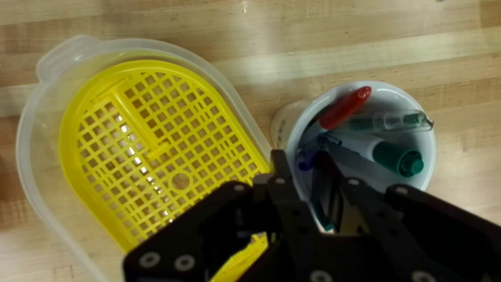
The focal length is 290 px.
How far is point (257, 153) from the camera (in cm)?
28.1
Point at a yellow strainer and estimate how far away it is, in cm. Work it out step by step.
Pixel: (155, 143)
Edges: (76, 192), (220, 97)
Size in the image = sqrt((220 - 76)^2 + (192 - 97)^2) = 173 px
Actual size: about 15.7 cm
Depth = focal length * actual size / size in the image = 290 * 15.7 / 173 = 26.3 cm
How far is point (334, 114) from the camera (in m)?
0.157
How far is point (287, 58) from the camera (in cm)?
28.4
